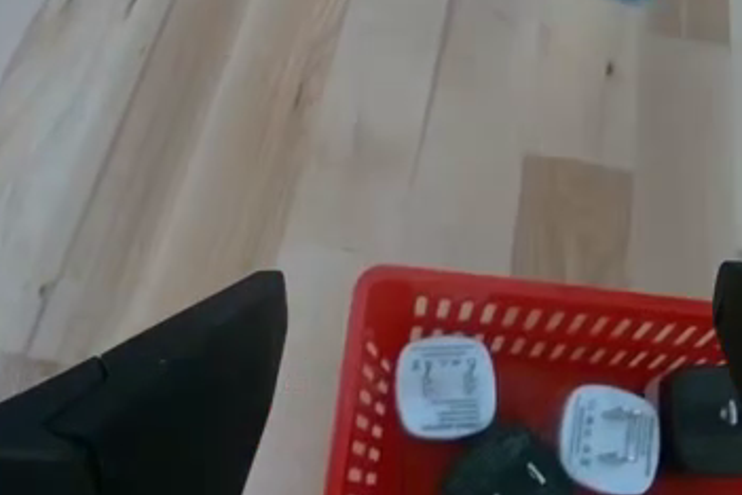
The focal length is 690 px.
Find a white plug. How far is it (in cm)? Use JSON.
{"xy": [444, 369], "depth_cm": 20.9}
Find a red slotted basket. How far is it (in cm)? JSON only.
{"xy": [571, 335], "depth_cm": 22.0}
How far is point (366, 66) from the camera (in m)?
0.299
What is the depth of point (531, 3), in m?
0.322
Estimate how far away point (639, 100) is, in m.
0.303
